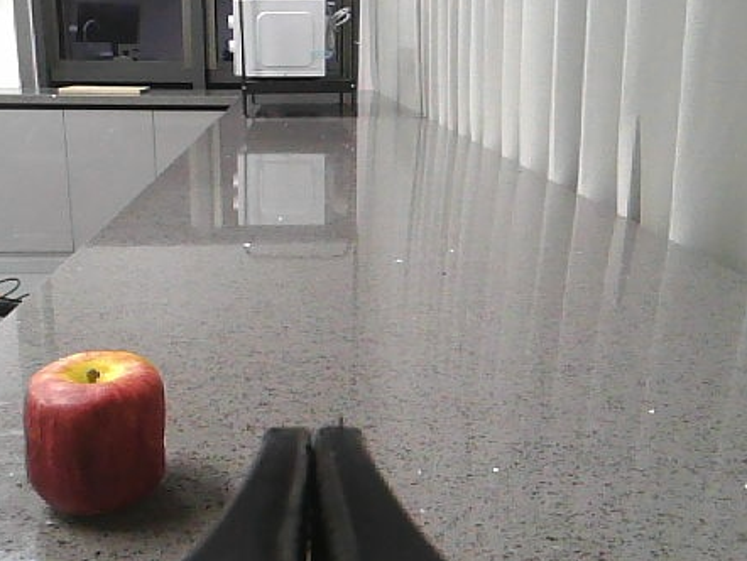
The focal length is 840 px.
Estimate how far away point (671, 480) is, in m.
0.422
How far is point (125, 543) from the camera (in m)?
0.358
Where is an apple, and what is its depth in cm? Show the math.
Location: (97, 403)
Edges: (94, 352), (94, 512)
Apparent span = 512 − 352 = 160 px
Physical span ≈ 7.3 cm
Distance from the camera = focal length × physical span ÷ apparent span = 840 × 7.3 ÷ 160 = 38.3 cm
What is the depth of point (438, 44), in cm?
248.1
